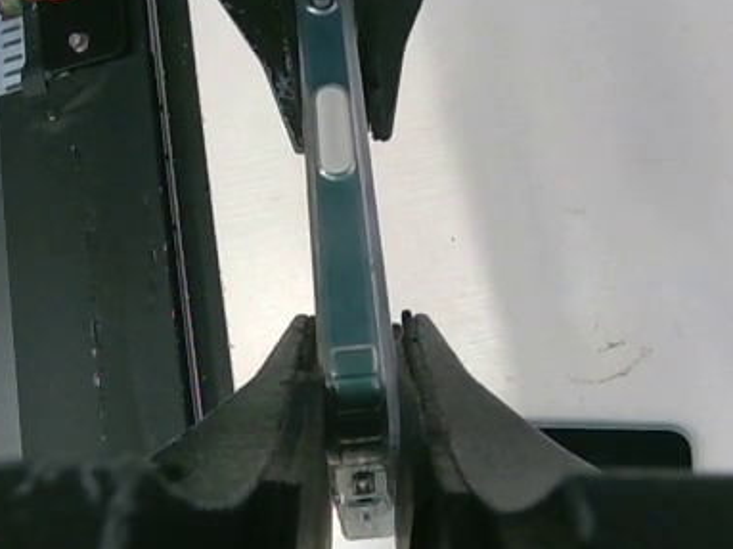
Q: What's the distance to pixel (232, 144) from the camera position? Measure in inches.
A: 19.3 in
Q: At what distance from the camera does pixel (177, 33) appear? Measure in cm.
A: 50.8 cm
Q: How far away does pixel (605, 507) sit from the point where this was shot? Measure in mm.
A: 34 mm
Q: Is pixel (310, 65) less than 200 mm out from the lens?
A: Yes
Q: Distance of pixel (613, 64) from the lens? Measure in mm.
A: 424 mm
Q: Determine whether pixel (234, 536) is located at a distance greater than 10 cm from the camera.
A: No
